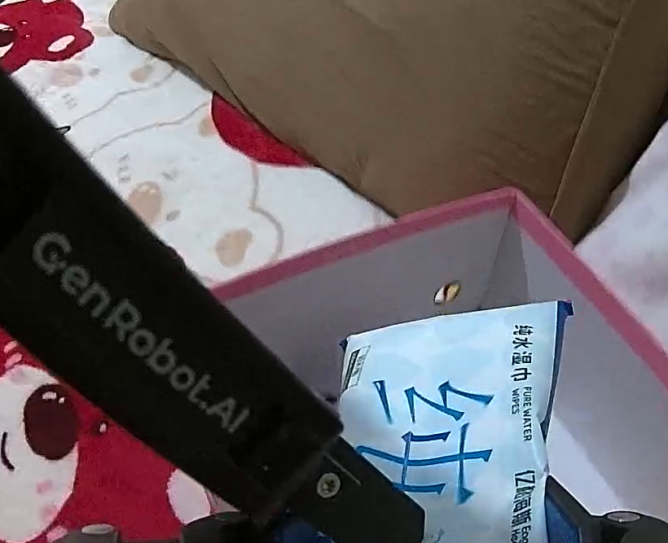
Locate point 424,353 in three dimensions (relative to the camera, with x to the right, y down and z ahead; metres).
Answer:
(0.025, 0.023, 0.169)

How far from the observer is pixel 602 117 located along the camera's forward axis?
0.324 metres

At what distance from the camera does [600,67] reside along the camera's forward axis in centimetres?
31.1

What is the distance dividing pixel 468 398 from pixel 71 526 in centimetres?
24.8

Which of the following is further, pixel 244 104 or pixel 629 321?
pixel 244 104

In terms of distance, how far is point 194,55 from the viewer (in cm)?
57.1

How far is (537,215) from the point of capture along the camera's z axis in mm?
298

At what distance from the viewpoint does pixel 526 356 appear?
0.153m

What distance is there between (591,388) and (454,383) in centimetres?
17.5

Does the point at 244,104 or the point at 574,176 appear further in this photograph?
the point at 244,104

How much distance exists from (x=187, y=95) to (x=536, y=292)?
0.402 metres

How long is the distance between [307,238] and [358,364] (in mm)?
261

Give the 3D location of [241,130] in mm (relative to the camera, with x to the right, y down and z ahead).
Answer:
(-83, -124, 521)

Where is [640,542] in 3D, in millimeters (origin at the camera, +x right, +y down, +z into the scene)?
(48, 42, 80)

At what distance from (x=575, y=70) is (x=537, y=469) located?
0.886 ft

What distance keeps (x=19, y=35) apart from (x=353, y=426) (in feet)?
2.399

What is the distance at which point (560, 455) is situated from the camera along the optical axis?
319 mm

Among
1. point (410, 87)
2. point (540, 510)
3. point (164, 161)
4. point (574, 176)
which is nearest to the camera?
point (540, 510)

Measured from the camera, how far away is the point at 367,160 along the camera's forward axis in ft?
1.435

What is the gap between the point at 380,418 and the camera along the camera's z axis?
158 millimetres

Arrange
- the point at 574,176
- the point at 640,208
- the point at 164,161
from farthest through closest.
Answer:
the point at 164,161 → the point at 574,176 → the point at 640,208

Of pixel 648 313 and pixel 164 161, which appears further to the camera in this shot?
pixel 164 161

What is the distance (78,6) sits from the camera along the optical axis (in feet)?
2.339
